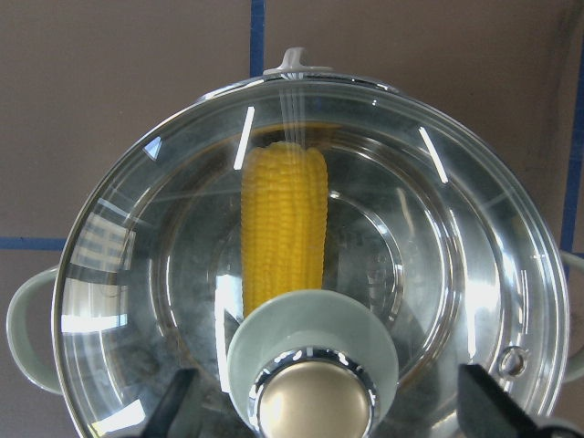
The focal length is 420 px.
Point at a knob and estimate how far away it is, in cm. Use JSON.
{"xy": [315, 401], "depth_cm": 14.1}
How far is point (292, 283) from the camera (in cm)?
23.9
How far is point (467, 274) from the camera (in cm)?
25.3
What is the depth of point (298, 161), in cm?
23.1
